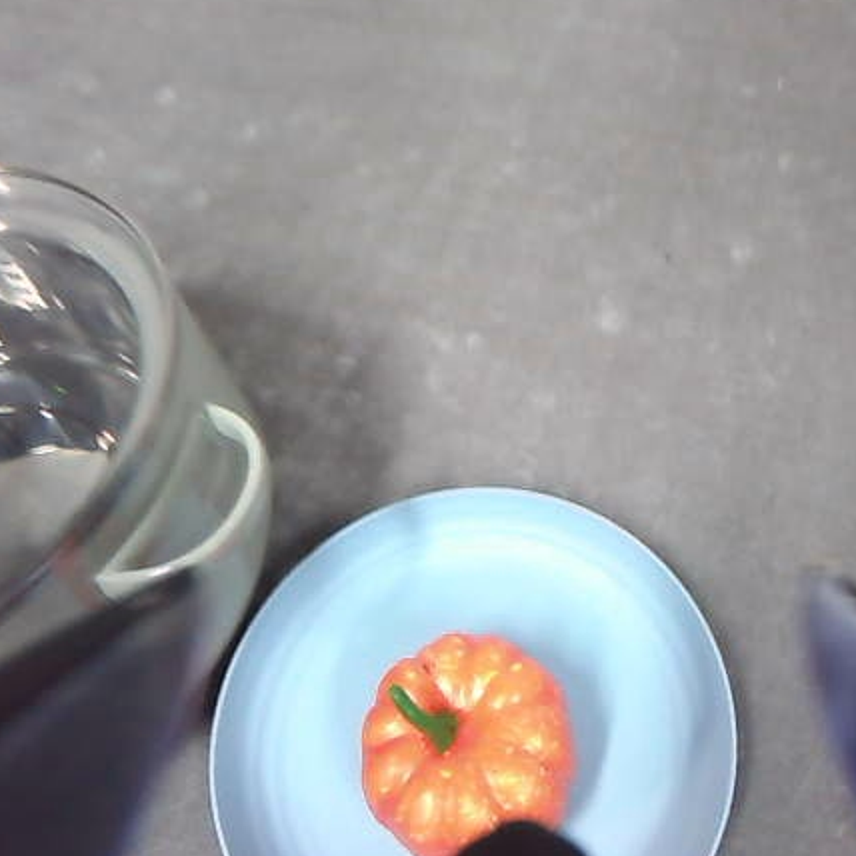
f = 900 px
Query: Please estimate how far the plate at [653, 637] lies from the pumpkin at [471, 741].
Result: 10.2 centimeters
Query: I'm curious how wide the pumpkin is.
Result: 7.5 centimeters
Query: Tell me the distance from the viewpoint to the plate.
Result: 37.7 centimeters
Query: How far into the scene is the pumpkin, counting from the camera?
Result: 30.8 centimeters
